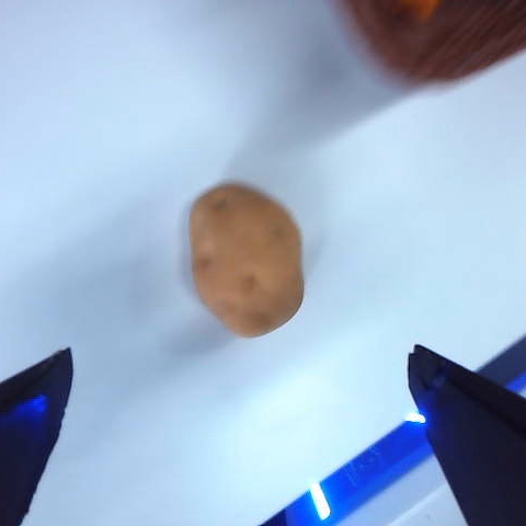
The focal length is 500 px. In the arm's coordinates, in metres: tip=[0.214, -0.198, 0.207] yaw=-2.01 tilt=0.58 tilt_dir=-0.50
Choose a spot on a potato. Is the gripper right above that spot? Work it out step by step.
Potato: pixel (246, 258)
Where the gripper would land: (233, 371)
Error right in the picture ≈ 0.006 m
Error up in the picture ≈ 0.057 m
Picture right, in the arm's axes = (cos(yaw), sin(yaw)) = (cos(-2.01), sin(-2.01)) = (-0.425, -0.905)
Picture up, in the arm's axes = (-sin(yaw), cos(yaw)) = (0.905, -0.425)
Move = error right × picture right + error up × picture up = 0.006 × (-0.425, -0.905) + 0.057 × (0.905, -0.425) = (0.049, -0.030) m
Target = tip + move = (0.214, -0.198) + (0.049, -0.030) = (0.263, -0.228) m
Distance to move = √(0.049² + (-0.030)²) = 0.057 m
Lined up (within 0.02 m)? 0.057 ≥ 0.02, so no
